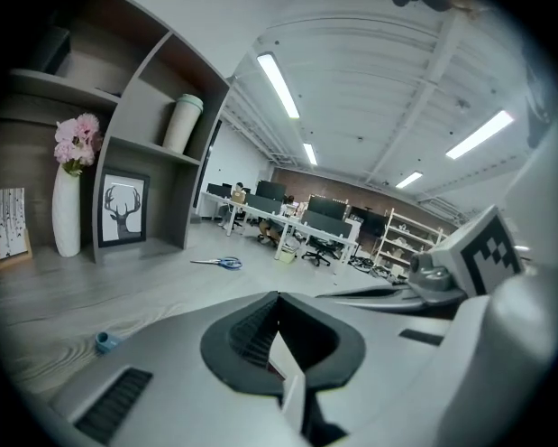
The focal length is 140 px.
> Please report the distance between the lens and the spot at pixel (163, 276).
Approx. 0.24 metres
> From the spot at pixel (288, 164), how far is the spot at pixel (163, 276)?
Approx. 5.43 metres
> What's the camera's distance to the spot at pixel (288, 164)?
Approx. 5.06 metres
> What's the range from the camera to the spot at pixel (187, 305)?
Approx. 0.20 metres
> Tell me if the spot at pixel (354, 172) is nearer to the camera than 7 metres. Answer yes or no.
Yes
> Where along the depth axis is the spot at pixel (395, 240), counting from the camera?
Approx. 3.64 metres
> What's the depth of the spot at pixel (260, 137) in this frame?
Approx. 3.79 metres
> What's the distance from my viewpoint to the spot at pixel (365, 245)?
Approx. 4.24 metres
